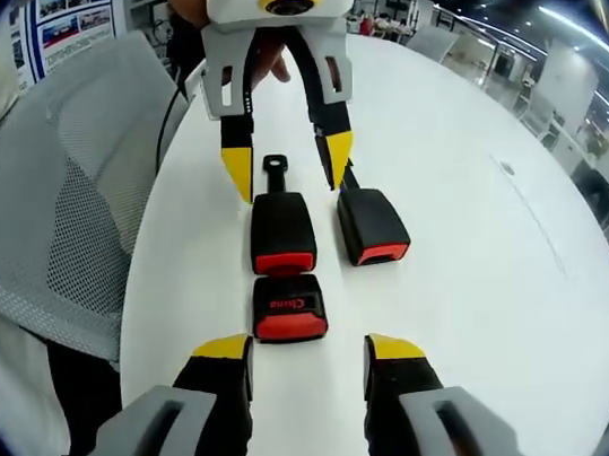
- What depth would a depth sensor at the camera report for pixel (427, 257)? Roughly is fine.
- approx. 22 cm
- Which has the lower depth value, pixel (124, 325) or pixel (390, 386)?
- pixel (390, 386)
- From this vantage point, how far off is pixel (329, 394)? Roughly is fine.
- approx. 14 cm
